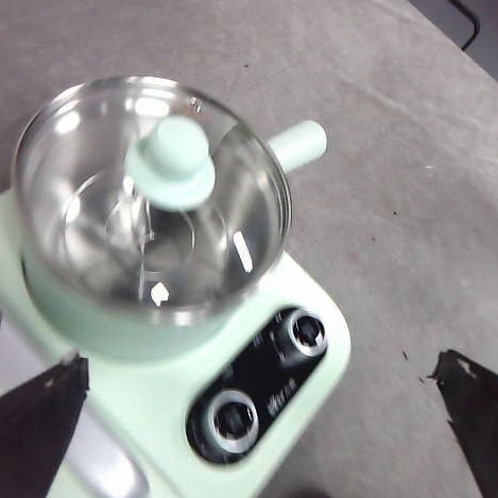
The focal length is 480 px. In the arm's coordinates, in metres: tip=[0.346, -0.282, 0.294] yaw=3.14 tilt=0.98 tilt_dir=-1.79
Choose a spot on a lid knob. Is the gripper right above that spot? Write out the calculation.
Lid knob: pixel (172, 161)
Spot straight below the gripper: (169, 478)
Offset right in the picture ≈ -0.027 m
Offset up in the picture ≈ 0.131 m
Picture right, in the arm's axes = (cos(yaw), sin(yaw)) = (cos(3.14), sin(3.14)) = (-1.000, 0.002)
Picture up, in the arm's axes = (-sin(yaw), cos(yaw)) = (-0.002, -1.000)
Move = offset right * picture right + offset up * picture up = -0.027 * (-1.000, 0.002) + 0.131 * (-0.002, -1.000) = (0.027, -0.131) m
Goal = tip + move = (0.346, -0.282) + (0.027, -0.131) = (0.373, -0.413) m
Distance to move = sqrt(0.027^2 + (-0.131)^2) = 0.134 m
Lined up (within 0.02 m)? 0.134 >= 0.02, so no
